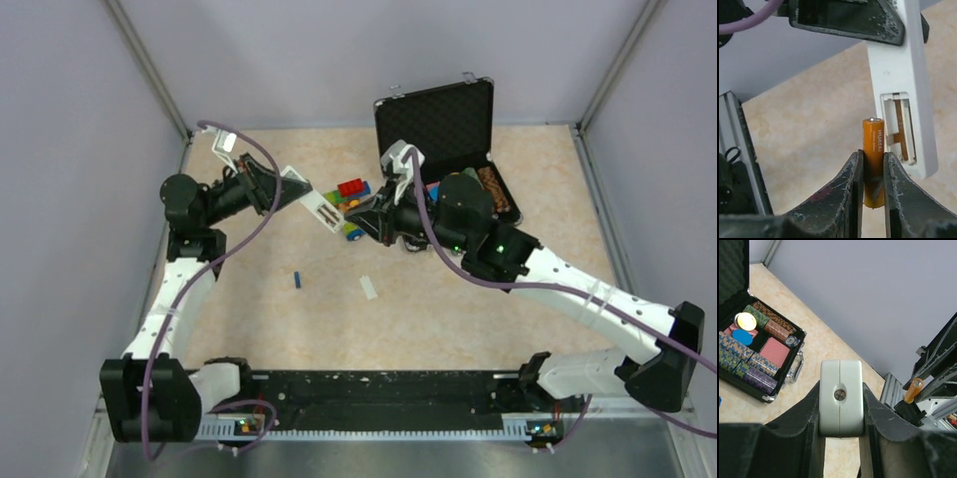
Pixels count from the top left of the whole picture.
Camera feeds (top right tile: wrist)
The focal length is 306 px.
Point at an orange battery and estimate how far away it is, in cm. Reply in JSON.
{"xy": [873, 140], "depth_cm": 14.2}
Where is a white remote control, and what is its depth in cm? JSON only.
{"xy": [902, 59], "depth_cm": 19.3}
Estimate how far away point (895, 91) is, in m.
0.201
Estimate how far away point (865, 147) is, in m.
0.144
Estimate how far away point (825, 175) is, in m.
0.538
